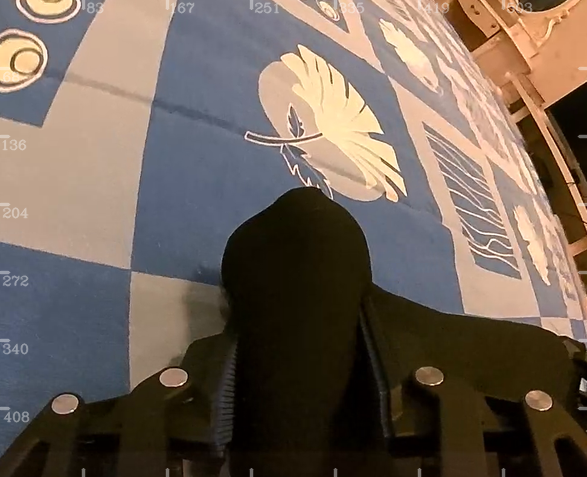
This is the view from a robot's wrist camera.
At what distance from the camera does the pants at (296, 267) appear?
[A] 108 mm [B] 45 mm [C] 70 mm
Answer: [A] 108 mm
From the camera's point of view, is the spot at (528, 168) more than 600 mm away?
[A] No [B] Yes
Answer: [B] Yes
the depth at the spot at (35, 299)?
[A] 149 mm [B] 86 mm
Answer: [B] 86 mm
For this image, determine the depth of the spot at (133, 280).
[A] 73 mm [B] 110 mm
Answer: [B] 110 mm
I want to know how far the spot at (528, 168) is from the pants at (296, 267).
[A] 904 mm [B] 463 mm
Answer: [A] 904 mm
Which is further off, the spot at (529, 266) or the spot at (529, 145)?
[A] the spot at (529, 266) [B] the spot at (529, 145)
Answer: [B] the spot at (529, 145)
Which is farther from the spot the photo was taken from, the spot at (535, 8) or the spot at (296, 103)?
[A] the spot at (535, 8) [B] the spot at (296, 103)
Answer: [A] the spot at (535, 8)
